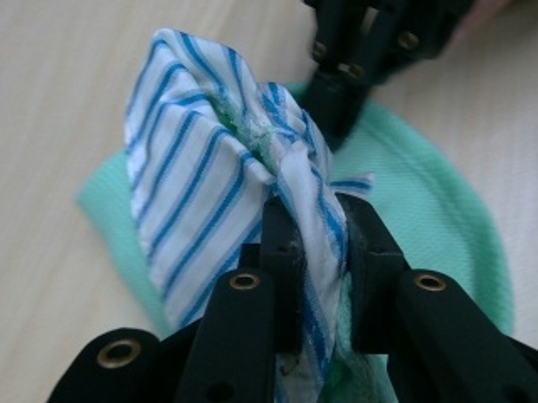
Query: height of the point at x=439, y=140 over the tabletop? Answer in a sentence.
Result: Measured up from the tabletop, the point at x=439, y=140 is at 0.0cm.
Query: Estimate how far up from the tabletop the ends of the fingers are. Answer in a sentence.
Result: To bring its tips level with the tabletop, the hand must descend 5.4cm.
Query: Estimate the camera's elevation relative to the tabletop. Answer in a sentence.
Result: The lens's height over the tabletop is 16.1cm.
